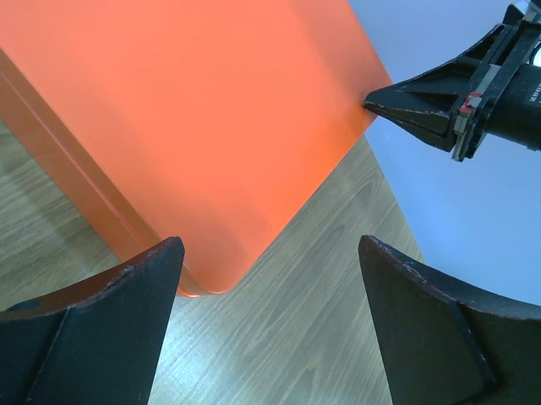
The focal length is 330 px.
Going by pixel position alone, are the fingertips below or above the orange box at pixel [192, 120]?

below

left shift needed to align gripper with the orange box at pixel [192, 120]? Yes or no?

yes

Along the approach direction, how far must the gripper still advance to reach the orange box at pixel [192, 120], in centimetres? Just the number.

7.1

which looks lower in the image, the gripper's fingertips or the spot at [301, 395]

the spot at [301, 395]

